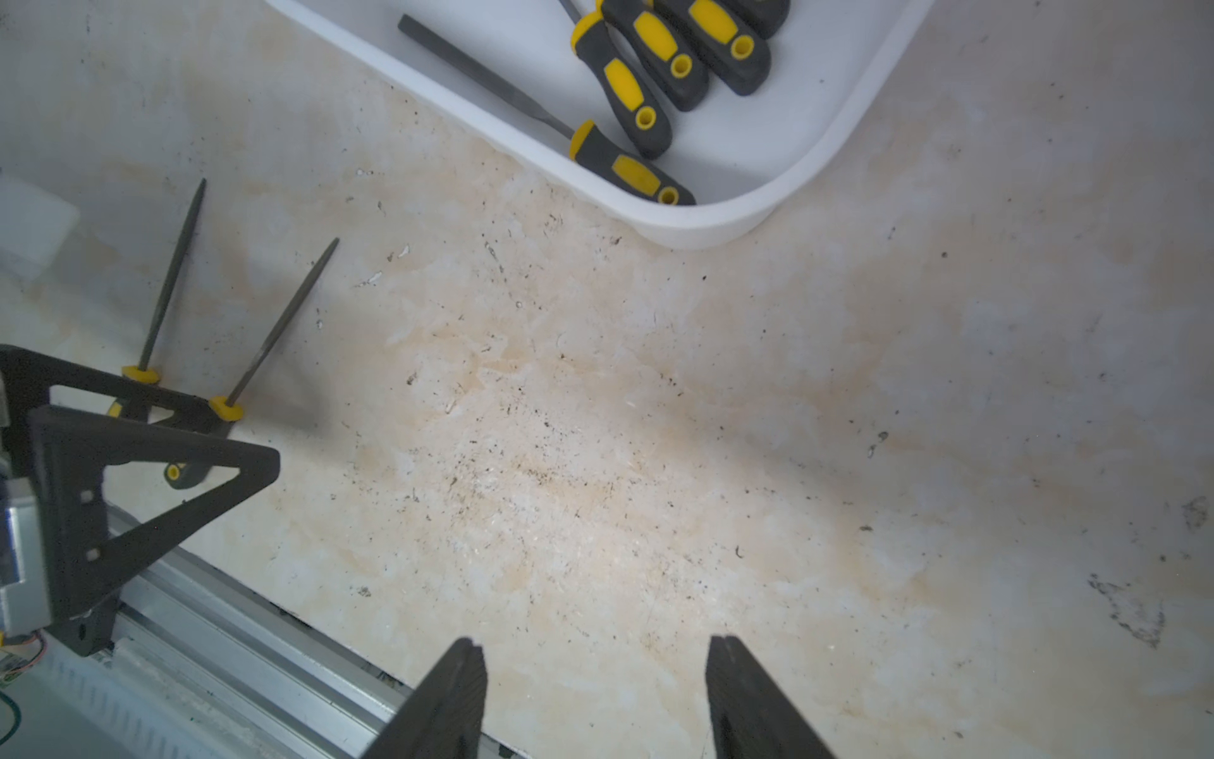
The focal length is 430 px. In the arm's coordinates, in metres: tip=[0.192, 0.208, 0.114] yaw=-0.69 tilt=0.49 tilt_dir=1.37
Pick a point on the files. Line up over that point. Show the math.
Files: at (621, 80)
Going straight down, the gripper lands at: (657, 504)
Offset right in the image ≈ -0.014 m
Offset up in the image ≈ 0.168 m
Image right, in the arm's axes = (cos(yaw), sin(yaw)) = (cos(-0.69), sin(-0.69)) = (0.771, -0.637)
Image up, in the arm's axes = (-sin(yaw), cos(yaw)) = (0.637, 0.771)
Move = offset right × image right + offset up × image up = -0.014 × (0.771, -0.637) + 0.168 × (0.637, 0.771) = (0.096, 0.138) m
Goal = tip + move = (0.192, 0.208) + (0.096, 0.138) = (0.288, 0.346) m
Length of the move = √(0.096² + 0.138²) = 0.168 m
Lined up to begin with (within 0.02 m)? 0.168 ≥ 0.02, so no
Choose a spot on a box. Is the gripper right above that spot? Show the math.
Box: at (709, 226)
Going straight down, the gripper lands at: (657, 504)
Offset right in the image ≈ 0.022 m
Offset up in the image ≈ 0.095 m
Image right, in the arm's axes = (cos(yaw), sin(yaw)) = (cos(-0.69), sin(-0.69)) = (0.771, -0.637)
Image up, in the arm's axes = (-sin(yaw), cos(yaw)) = (0.637, 0.771)
Move = offset right × image right + offset up × image up = 0.022 × (0.771, -0.637) + 0.095 × (0.637, 0.771) = (0.077, 0.059) m
Goal = tip + move = (0.192, 0.208) + (0.077, 0.059) = (0.269, 0.267) m
Length of the move = √(0.077² + 0.059²) = 0.097 m
Lined up (within 0.02 m)? 0.097 ≥ 0.02, so no
